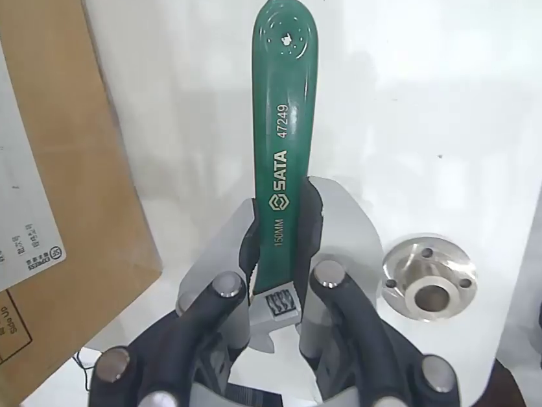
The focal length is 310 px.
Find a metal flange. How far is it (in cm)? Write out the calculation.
Pixel: (430, 281)
Endpoints: (423, 321), (436, 237)
Size in the image = sqrt((436 - 423)**2 + (321 - 237)**2) = 85 px
Physical size ~ 4.9 cm
Distance from the camera = focal length * physical size / size in the image = 310 * 4.9 / 85 = 17.9 cm
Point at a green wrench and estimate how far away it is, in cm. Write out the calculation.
Pixel: (284, 89)
Endpoints: (253, 149), (309, 151)
Size in the image = sqrt((309 - 253)**2 + (151 - 149)**2) = 56 px
Physical size ~ 2.0 cm
Distance from the camera = focal length * physical size / size in the image = 310 * 2.0 / 56 = 11.1 cm
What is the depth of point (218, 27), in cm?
17.5
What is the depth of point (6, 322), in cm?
14.0
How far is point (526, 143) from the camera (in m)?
0.151
